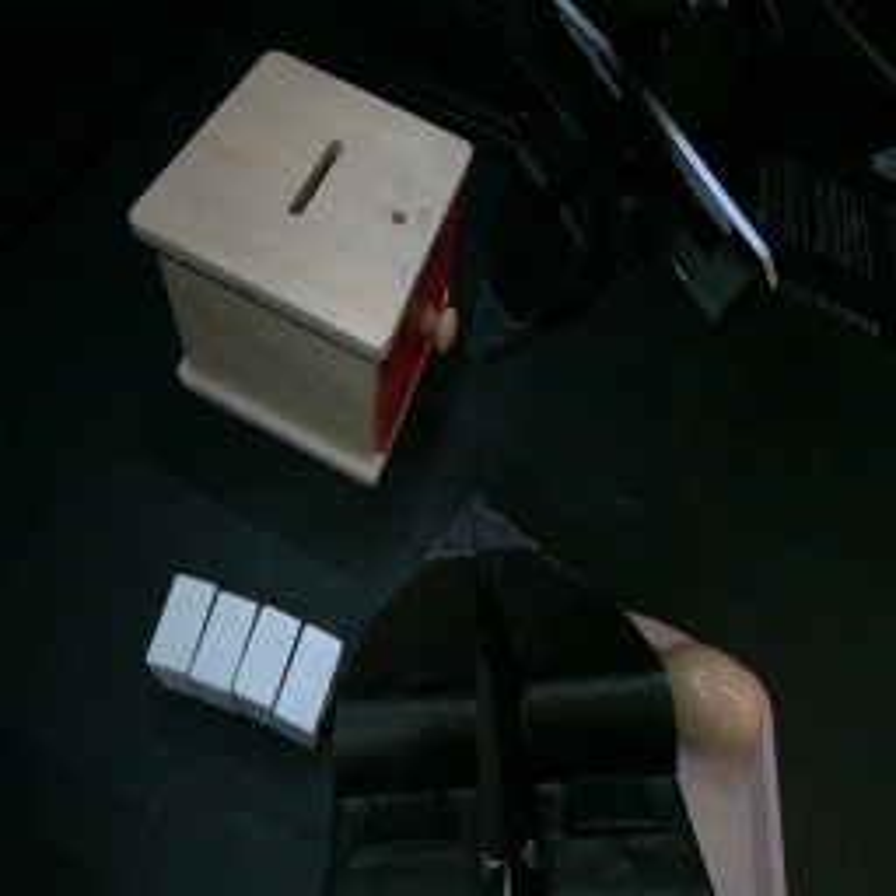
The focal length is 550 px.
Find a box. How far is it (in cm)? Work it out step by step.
Position in the image: (309, 239)
Endpoints: (157, 183), (407, 308)
Span in the image = √((407 − 157)² + (308 − 183)²) = 280 px
Physical span ≈ 14.9 cm
Depth = focal length × physical span / span in the image = 550 × 14.9 / 280 = 29.3 cm
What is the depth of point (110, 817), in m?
0.272
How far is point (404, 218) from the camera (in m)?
0.319
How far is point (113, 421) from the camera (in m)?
0.360
